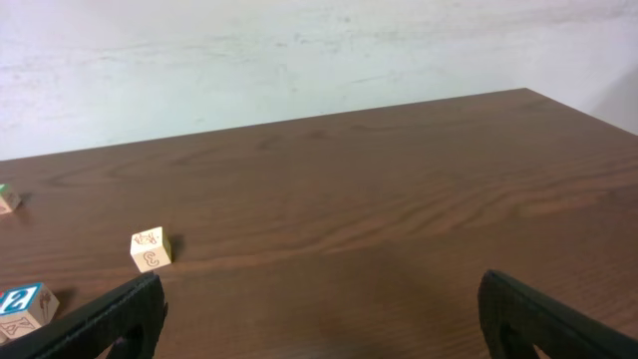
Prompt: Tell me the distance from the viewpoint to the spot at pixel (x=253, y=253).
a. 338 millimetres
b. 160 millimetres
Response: a

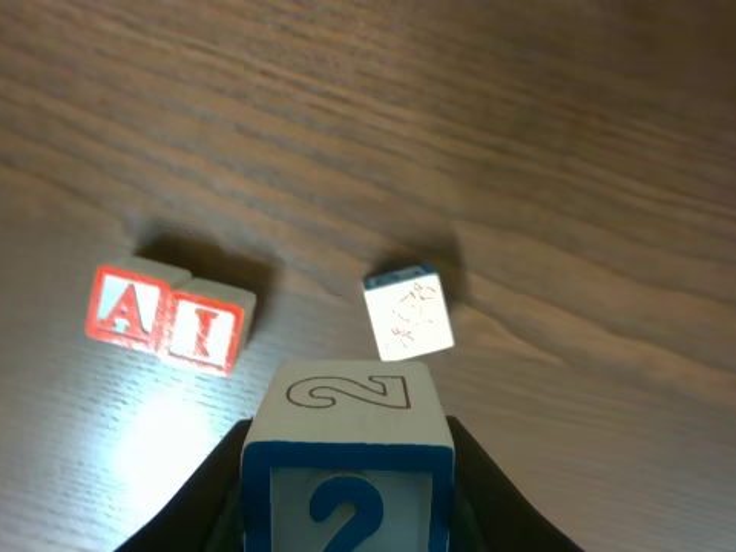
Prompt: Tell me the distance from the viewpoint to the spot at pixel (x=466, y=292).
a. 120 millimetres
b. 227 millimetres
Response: b

